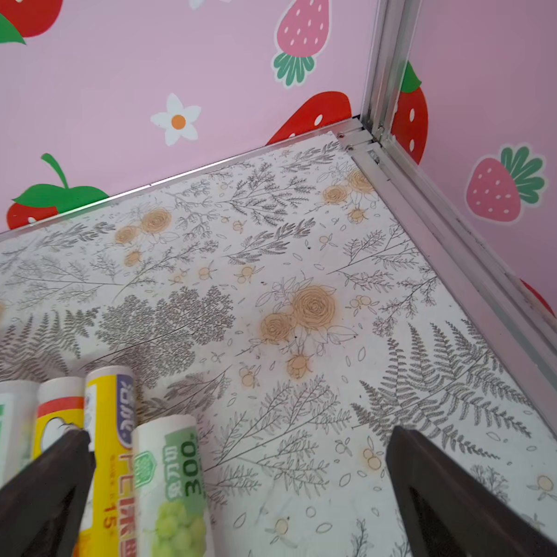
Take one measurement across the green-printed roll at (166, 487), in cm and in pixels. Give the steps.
Real size ≈ 4.6 cm
Opposite edges: (135, 489), (204, 485)
Apparent size = √((204 − 135)² + (489 − 485)²) = 69 px
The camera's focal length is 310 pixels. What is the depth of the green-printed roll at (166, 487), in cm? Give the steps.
Depth = focal length × real size / apparent size = 310 × 4.6 / 69 = 20.7 cm
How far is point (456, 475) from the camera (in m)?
0.067
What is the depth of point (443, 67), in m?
0.329
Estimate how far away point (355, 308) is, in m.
0.292
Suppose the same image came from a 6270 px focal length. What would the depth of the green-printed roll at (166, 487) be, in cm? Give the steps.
Depth = focal length × real size / apparent size = 6270 × 4.6 / 69 = 418.0 cm
